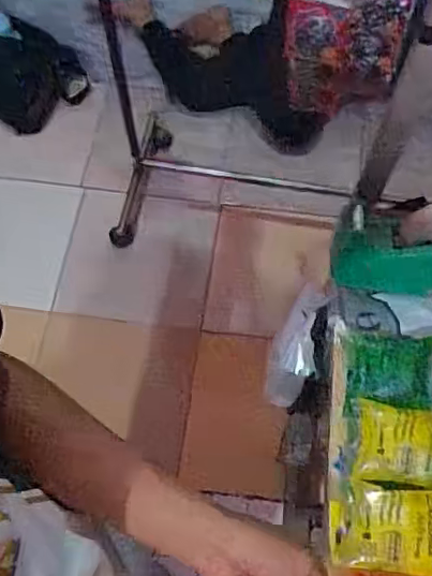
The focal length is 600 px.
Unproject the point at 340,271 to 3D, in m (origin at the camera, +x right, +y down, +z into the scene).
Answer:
(0.141, -0.018, 0.680)

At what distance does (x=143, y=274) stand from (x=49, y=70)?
64.6 centimetres

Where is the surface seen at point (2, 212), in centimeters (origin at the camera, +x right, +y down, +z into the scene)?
(-61.3, -21.5, 176.2)

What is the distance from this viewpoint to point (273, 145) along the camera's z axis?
67.88 inches

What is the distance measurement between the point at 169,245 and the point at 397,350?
120.0 cm

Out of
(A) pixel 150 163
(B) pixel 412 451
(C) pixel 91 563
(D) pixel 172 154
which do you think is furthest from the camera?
(D) pixel 172 154

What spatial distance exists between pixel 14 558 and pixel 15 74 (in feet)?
5.431

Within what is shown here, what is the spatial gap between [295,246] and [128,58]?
0.787 m

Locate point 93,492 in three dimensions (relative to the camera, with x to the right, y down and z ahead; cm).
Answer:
(-9.4, 15.8, 46.0)

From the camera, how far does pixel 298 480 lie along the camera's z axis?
122.9 centimetres

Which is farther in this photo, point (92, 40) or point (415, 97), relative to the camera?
point (92, 40)

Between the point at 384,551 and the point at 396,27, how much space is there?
2.807 ft

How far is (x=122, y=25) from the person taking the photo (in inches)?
73.08

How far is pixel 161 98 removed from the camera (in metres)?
1.851

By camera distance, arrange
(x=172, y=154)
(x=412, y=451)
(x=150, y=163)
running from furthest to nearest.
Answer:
(x=172, y=154), (x=150, y=163), (x=412, y=451)

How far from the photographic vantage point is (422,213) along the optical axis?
62.8 centimetres

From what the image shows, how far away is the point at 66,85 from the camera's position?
1.805 metres

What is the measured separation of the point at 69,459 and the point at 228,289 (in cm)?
132.7

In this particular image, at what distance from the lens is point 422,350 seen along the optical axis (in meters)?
0.576

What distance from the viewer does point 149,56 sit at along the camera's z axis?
6.098 feet

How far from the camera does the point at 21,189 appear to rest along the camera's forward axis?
5.677 ft

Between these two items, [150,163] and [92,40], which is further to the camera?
[92,40]
